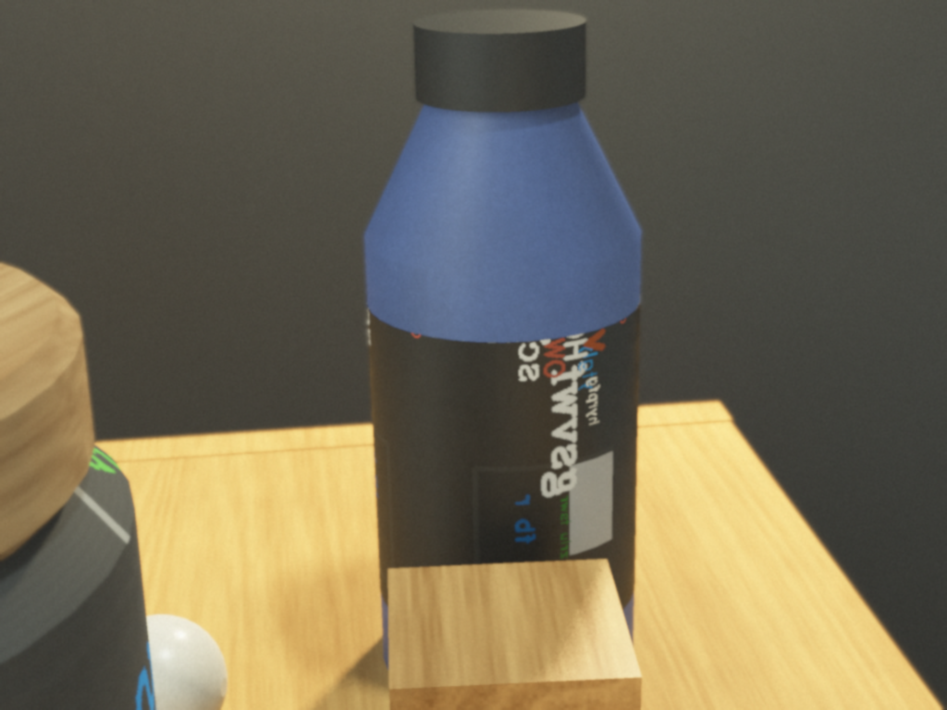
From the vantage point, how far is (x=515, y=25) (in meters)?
0.26

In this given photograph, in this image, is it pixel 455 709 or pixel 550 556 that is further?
pixel 550 556

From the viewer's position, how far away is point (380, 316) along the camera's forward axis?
271mm

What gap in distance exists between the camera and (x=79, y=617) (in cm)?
13.1

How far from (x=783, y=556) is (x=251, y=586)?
0.12 meters

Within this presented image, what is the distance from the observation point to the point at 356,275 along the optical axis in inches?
26.90

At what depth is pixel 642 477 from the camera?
382 mm

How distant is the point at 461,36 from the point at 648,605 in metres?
0.13

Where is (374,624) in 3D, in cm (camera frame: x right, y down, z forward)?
(-2.1, 5.6, 31.7)

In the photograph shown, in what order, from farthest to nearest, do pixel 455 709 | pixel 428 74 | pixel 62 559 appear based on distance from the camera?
pixel 428 74, pixel 455 709, pixel 62 559

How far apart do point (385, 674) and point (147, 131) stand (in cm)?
38.8

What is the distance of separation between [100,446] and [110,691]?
0.28 meters

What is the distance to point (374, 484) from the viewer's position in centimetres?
38.1

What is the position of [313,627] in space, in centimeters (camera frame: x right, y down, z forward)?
(-3.3, 5.6, 31.6)

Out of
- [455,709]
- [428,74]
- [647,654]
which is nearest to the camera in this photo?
[455,709]

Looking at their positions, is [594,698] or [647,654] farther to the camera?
[647,654]

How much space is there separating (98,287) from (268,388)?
89 millimetres

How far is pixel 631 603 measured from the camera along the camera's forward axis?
0.969 feet

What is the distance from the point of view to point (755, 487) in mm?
375

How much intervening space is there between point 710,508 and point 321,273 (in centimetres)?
34.5

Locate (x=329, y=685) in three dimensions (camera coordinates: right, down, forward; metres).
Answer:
(-0.028, 0.064, 0.295)

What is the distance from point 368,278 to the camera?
0.901ft

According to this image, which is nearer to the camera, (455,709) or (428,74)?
(455,709)
